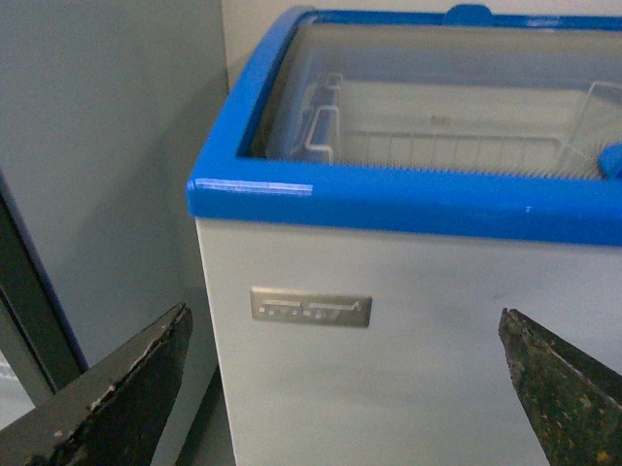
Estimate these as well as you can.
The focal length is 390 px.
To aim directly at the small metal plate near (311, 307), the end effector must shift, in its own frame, down.
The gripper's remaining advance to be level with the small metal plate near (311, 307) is 10.6 cm.
